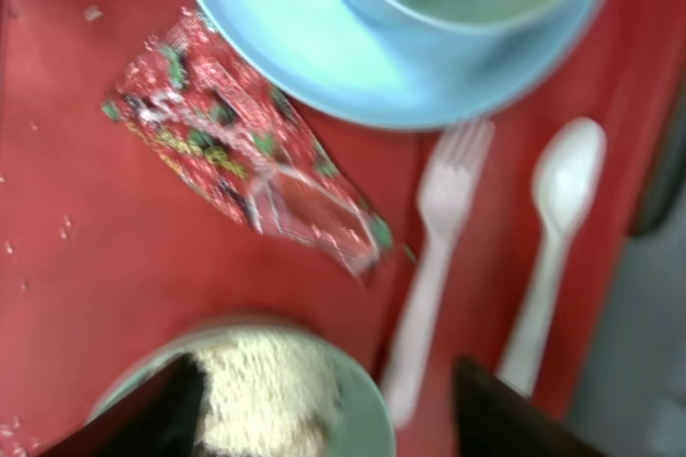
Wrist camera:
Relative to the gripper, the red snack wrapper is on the left.
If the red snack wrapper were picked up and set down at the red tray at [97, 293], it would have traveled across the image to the left.
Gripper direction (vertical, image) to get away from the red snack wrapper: down.
